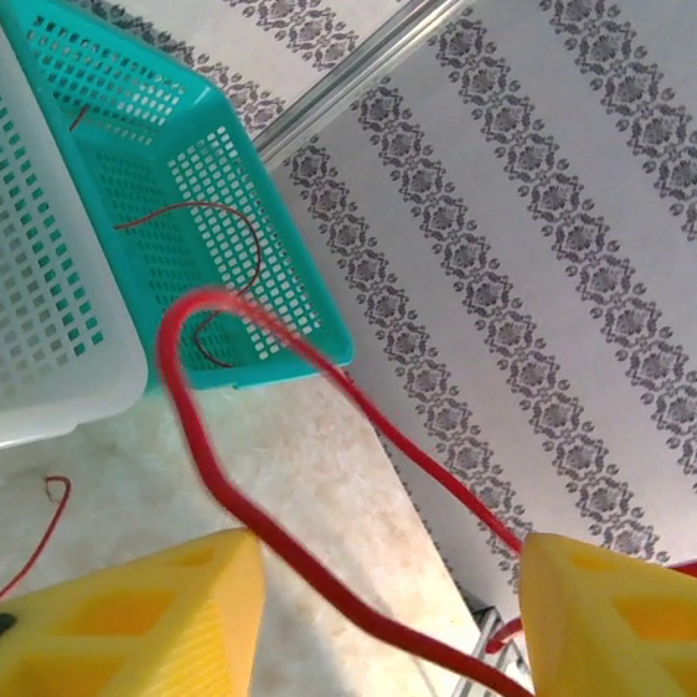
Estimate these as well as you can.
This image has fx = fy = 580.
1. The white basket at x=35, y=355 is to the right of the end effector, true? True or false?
False.
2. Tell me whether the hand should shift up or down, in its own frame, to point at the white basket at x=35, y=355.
Down.
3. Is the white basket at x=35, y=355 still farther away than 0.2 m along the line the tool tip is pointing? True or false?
True.
